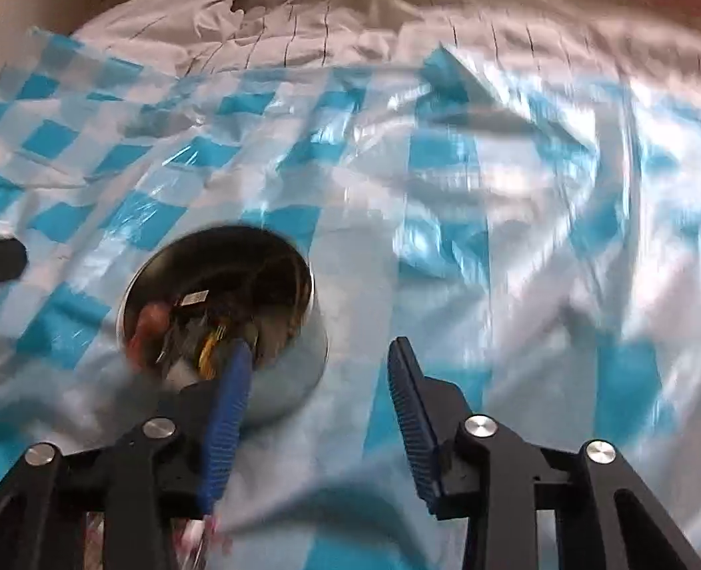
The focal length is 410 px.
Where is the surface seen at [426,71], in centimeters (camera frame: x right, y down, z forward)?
(9.0, -23.8, 41.1)

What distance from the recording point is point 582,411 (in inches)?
5.94

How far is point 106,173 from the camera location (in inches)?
14.14

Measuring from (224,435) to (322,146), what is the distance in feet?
0.98

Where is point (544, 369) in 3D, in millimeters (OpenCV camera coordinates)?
(87, 39, 167)

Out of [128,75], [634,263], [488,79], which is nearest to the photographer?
[634,263]

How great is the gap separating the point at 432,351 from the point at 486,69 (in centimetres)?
33.6

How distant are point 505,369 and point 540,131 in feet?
0.84

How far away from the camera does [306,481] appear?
0.534 ft

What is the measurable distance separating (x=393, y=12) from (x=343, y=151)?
0.43 metres

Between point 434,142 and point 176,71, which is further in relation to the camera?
point 176,71

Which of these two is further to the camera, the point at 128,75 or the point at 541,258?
the point at 128,75

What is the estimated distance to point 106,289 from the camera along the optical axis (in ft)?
0.75

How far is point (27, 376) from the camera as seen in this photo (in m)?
0.18

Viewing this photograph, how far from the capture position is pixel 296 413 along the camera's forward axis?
19.0 cm

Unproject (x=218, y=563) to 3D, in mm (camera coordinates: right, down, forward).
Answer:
(-52, 119, 137)

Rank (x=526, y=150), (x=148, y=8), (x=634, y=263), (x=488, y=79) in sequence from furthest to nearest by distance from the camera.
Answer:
(x=148, y=8) > (x=488, y=79) > (x=526, y=150) > (x=634, y=263)

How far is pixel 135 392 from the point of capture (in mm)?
198

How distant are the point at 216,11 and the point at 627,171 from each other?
0.69 m

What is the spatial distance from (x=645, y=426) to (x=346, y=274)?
0.18 metres

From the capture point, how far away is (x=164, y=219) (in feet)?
0.94

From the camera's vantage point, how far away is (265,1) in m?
0.65

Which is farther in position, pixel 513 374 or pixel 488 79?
pixel 488 79
